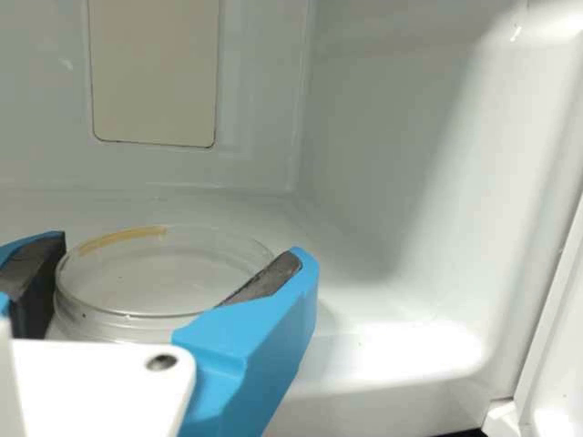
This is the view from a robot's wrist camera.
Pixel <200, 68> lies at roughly 33 cm from the camera.
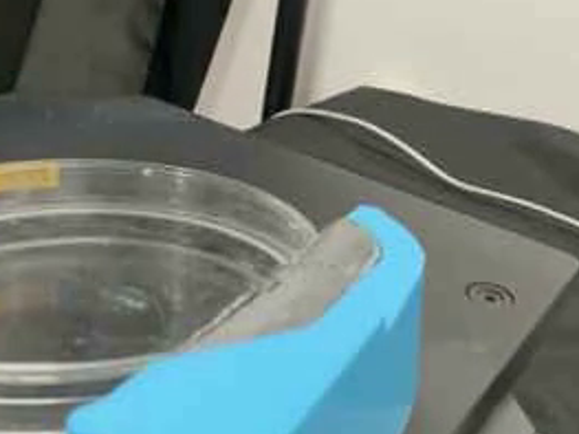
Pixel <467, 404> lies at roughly 21 cm from the camera.
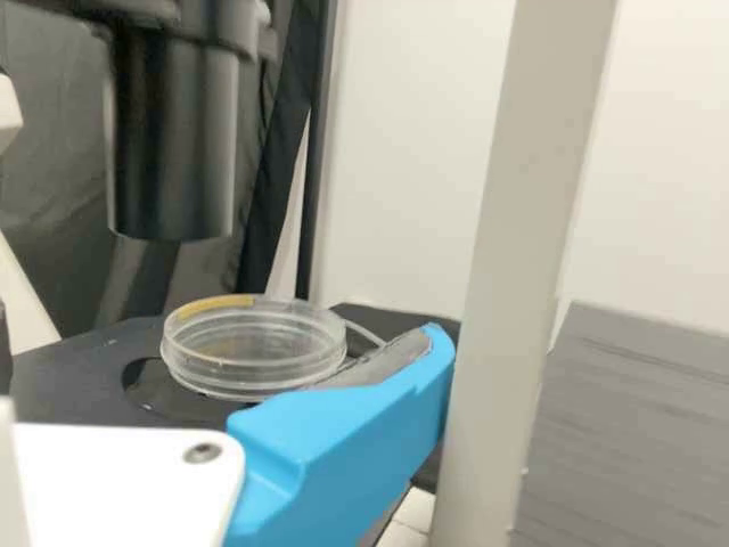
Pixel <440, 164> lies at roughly 97 cm from the camera.
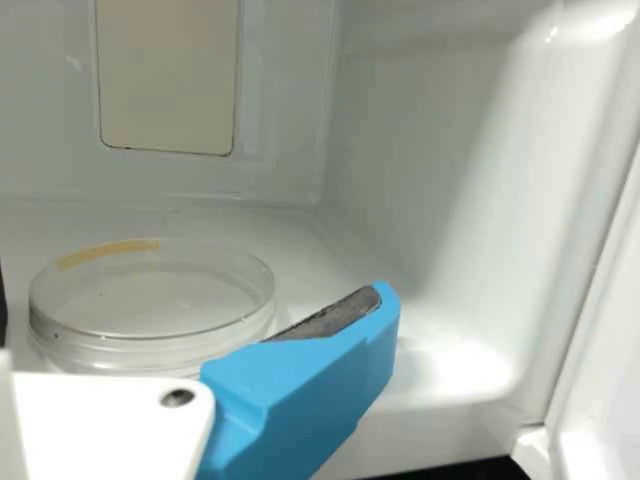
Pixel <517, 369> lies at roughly 18 cm from the camera.
